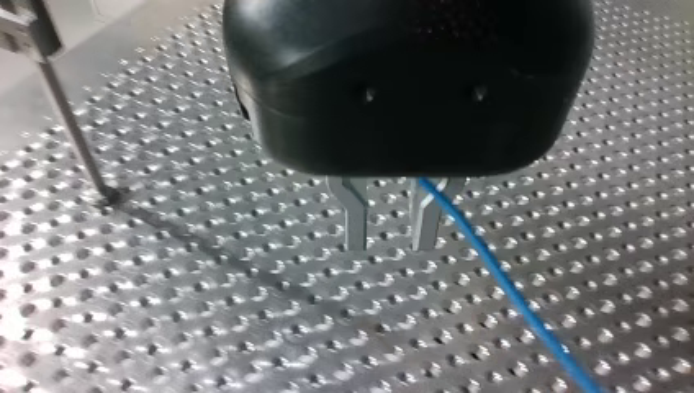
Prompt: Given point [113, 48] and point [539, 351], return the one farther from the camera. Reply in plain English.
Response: Looking at point [113, 48] and point [539, 351], the one further back is point [113, 48].

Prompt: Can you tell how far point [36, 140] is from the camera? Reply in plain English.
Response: Point [36, 140] appears at a camera distance of 33.9 cm.

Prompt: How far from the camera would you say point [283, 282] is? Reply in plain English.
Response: Point [283, 282] appears at a camera distance of 28.1 cm.

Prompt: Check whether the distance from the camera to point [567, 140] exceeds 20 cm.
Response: yes

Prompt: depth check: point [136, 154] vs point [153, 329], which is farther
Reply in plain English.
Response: Of point [136, 154] and point [153, 329], the one sitting further away is point [136, 154].

